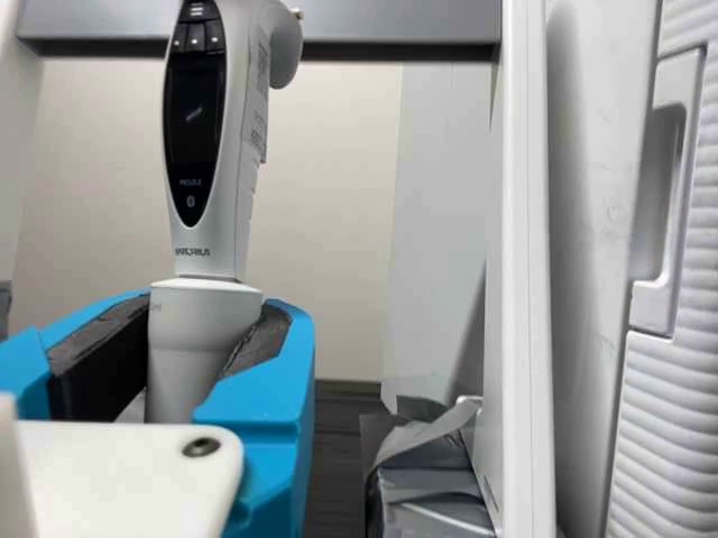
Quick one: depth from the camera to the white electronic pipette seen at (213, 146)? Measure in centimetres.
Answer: 11.6 centimetres or so.
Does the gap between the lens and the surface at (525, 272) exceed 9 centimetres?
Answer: Yes.
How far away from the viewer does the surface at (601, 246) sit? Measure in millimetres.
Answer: 229 millimetres or so.
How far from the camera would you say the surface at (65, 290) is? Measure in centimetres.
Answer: It's about 99.8 centimetres away.
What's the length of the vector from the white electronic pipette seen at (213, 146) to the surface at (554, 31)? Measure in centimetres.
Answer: About 23.0 centimetres.
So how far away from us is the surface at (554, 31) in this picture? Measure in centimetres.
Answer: I'd estimate 26.9 centimetres.
